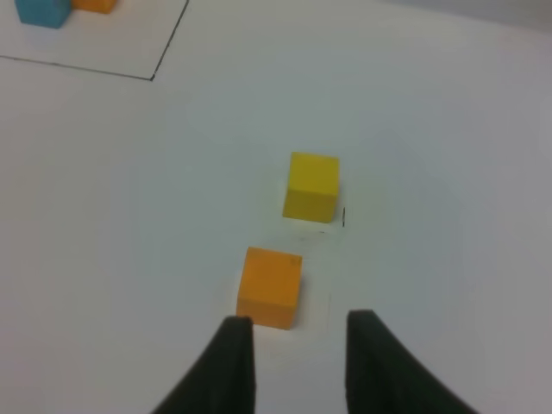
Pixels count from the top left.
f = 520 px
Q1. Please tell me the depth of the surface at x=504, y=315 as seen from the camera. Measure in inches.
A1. 16.0 in

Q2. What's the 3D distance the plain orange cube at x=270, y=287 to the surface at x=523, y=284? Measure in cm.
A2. 21.5 cm

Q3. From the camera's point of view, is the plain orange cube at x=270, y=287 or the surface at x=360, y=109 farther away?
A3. The surface at x=360, y=109

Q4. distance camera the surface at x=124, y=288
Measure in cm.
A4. 38.1 cm

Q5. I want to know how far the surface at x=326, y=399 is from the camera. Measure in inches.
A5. 13.7 in

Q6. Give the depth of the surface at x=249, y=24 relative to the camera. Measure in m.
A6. 0.603 m

